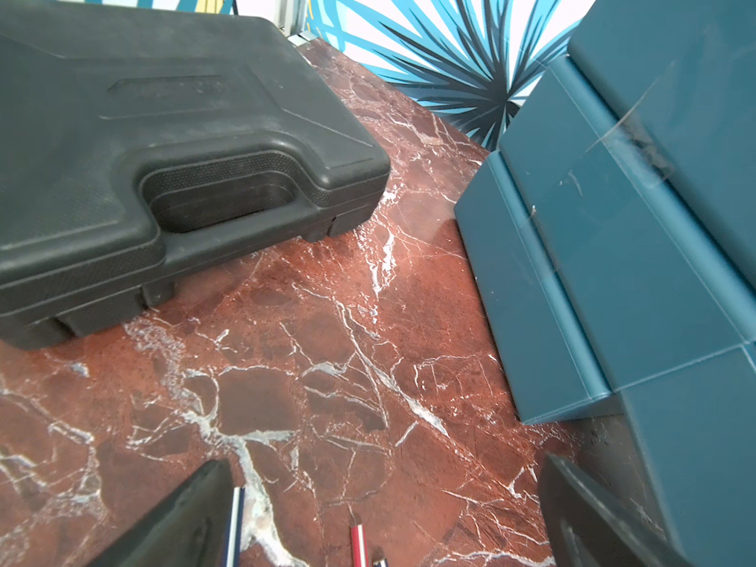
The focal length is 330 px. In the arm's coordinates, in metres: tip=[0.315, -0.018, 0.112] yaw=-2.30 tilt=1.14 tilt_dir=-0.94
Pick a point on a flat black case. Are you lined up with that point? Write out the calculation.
Flat black case: at (96, 148)
Spot straight below the gripper: (305, 500)
Gap right in the picture ≈ -0.134 m
Gap up in the picture ≈ 0.127 m
Picture right, in the arm's axes = (cos(yaw), sin(yaw)) = (cos(-2.30), sin(-2.30)) = (-0.666, -0.746)
Picture up, in the arm's axes = (-sin(yaw), cos(yaw)) = (0.746, -0.666)
Move = gap right * picture right + gap up * picture up = -0.134 * (-0.666, -0.746) + 0.127 * (0.746, -0.666) = (0.184, 0.015) m
Target = tip + move = (0.315, -0.018) + (0.184, 0.015) = (0.499, -0.003) m
Distance to move = sqrt(0.184^2 + 0.015^2) = 0.185 m
Lined up (within 0.02 m)? 0.185 >= 0.02, so no
